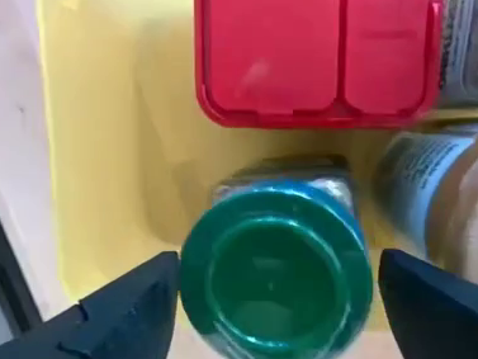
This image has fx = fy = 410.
**Question:** If the image were flipped top to bottom before planning, on which side, right or left, would the red lid appear?
Options: right | left
**Answer:** right

**Question:** If the items were listed from top to bottom as they appear in the image, would the green-lidded jar come after the red lid?
Options: yes | no
**Answer:** yes

